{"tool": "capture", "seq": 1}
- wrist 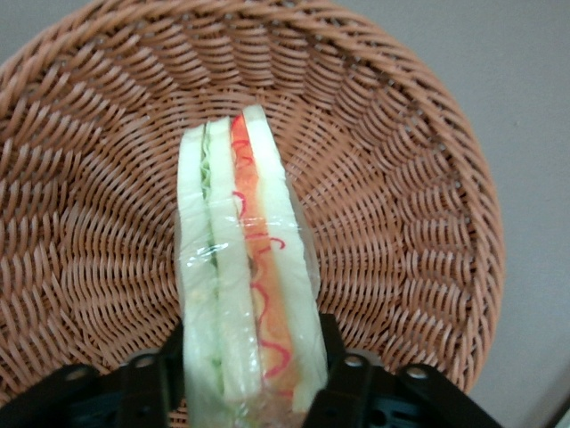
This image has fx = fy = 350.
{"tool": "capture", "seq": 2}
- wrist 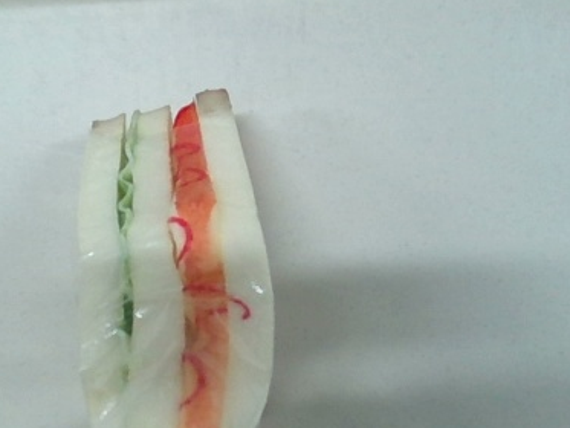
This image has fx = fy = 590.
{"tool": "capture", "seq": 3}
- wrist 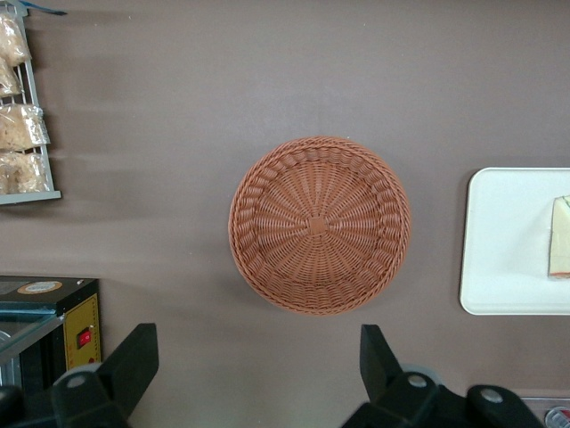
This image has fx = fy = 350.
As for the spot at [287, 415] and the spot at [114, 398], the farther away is the spot at [287, 415].
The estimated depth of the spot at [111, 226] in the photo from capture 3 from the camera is 61.3 centimeters.
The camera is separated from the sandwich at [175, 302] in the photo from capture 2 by 12.8 centimeters.
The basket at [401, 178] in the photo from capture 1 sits 20.7 centimeters from the camera.
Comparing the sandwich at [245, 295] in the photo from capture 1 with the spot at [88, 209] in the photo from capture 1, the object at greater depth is the spot at [88, 209] in the photo from capture 1.
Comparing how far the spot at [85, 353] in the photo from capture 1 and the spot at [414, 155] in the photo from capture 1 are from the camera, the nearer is the spot at [414, 155] in the photo from capture 1.
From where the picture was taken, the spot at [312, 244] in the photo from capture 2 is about 23.2 centimeters away.
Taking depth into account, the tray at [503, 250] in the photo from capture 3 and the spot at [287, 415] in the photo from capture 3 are 50.5 centimeters apart.
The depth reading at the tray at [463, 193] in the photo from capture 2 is 23.9 centimeters.
